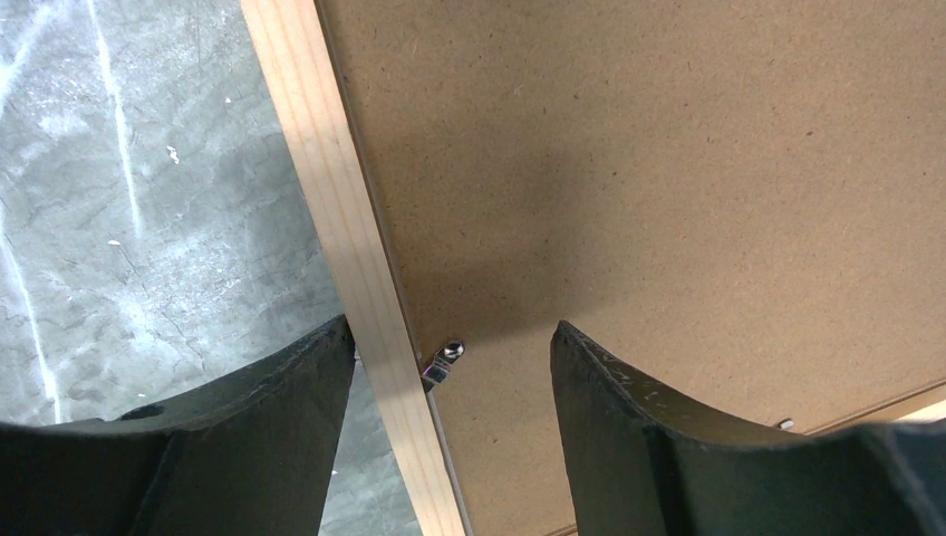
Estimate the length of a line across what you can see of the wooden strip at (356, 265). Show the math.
Real span ≈ 1.5 cm
Edges: (332, 274), (385, 256)
Apparent span = sqrt((385 - 332)^2 + (274 - 256)^2) = 56 px
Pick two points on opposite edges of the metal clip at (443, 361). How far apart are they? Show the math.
Real span ≈ 1.9 cm
Edges: (425, 388), (458, 341)
Apparent span = sqrt((458 - 425)^2 + (388 - 341)^2) = 57 px
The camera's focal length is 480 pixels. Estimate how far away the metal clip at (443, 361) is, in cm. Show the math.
Distance from the camera = focal length * real span / apparent span = 480 * 1.9 / 57 = 16.0 cm
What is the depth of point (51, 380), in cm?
13.8
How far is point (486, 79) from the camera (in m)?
0.14
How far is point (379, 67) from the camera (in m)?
0.13
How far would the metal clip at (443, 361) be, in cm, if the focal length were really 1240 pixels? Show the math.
Distance from the camera = focal length * real span / apparent span = 1240 * 1.9 / 57 = 41.3 cm
